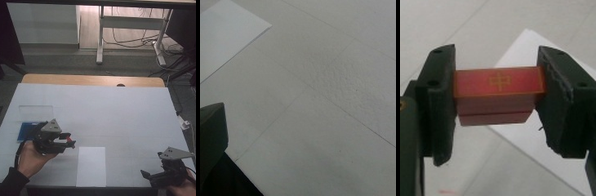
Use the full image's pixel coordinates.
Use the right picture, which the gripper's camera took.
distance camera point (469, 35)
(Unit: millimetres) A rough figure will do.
240 mm
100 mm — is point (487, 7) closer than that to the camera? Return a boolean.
False
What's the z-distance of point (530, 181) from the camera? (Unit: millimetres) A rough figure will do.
193 mm
